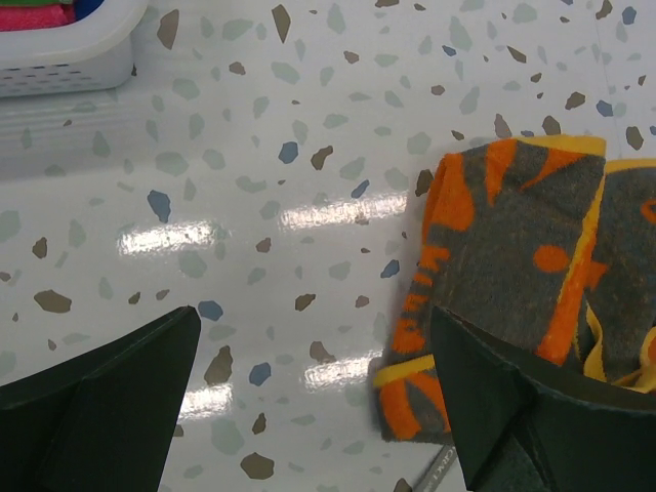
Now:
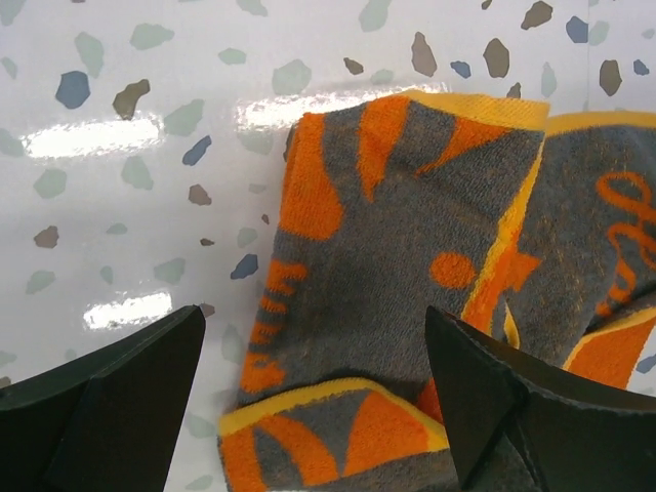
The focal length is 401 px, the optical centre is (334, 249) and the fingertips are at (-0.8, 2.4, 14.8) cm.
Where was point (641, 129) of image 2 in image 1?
out of view
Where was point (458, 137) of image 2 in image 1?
[550, 161]
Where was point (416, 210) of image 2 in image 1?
[522, 215]
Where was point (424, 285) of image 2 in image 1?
[530, 270]
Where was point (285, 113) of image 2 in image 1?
[415, 165]
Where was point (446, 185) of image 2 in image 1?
[542, 196]
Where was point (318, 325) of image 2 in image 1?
[451, 300]
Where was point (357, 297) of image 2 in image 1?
[481, 278]
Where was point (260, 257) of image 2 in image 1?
[400, 262]
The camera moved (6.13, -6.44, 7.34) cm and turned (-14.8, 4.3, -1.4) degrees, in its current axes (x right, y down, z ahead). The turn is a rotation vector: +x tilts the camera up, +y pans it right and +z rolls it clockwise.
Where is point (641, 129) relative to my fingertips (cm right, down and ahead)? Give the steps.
Same point in image 1: out of view, so can't triangulate
Estimated depth: about 22.5 cm
Right of the camera: about 17.5 cm
Down from the camera: about -6.8 cm
From the fingertips = (right, down, depth) - fingertips = (17.5, -6.8, 22.5) - (-0.8, 2.4, 14.8) = (18.3, -9.2, 7.7) cm
Is that point where the fingertips would close? no
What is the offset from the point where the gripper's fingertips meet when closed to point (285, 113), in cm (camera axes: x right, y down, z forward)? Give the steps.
Same point in image 1: (415, 165)
Lens distortion: small
Corrected for the turn = (415, 165) rotated by (14.8, -4.3, 1.4) degrees = (393, 52)
Parallax in x = 393 - 285 = 108 px
Pixels from centre = 393 - 334 = 59 px
Depth = (focal length * move right - pixels from centre * move ahead) / parallax = (401 * 6.13 - 59 * 7.34) / 108 = (2458.13 - 433.06) / 108 = 2025.07 / 108 = 18.8 cm
Right of the camera = (x - centre x) * depth / focal length = (285 - 334) * 18.8 / 401 = -2.3 cm
Down from the camera = (y - centre y) * depth / focal length = (113 - 249) * 18.8 / 401 = -6.4 cm
From the fingertips = (right, down, depth) - fingertips = (-2.3, -6.4, 18.8) - (-0.8, 2.4, 14.8) = (-1.5, -8.8, 4.0) cm
Is that point where the fingertips would close? no
